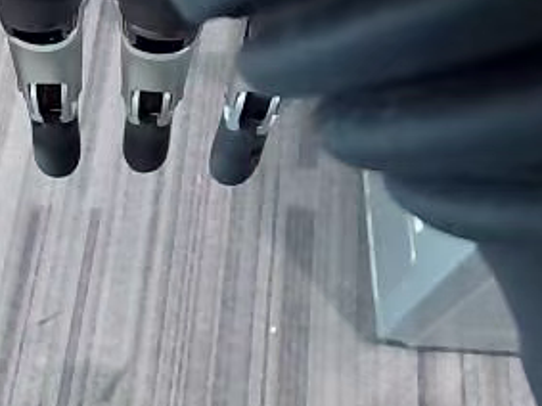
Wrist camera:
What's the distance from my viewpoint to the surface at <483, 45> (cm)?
Depth: 8 centimetres.
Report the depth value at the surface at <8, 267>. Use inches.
The camera is 25 inches from the surface at <8, 267>.
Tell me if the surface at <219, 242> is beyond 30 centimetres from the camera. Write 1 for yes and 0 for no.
1
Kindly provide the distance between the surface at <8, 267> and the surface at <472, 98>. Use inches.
Approximately 26 inches.
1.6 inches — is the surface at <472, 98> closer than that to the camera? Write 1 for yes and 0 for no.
0
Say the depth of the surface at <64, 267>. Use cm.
The camera is 63 centimetres from the surface at <64, 267>.
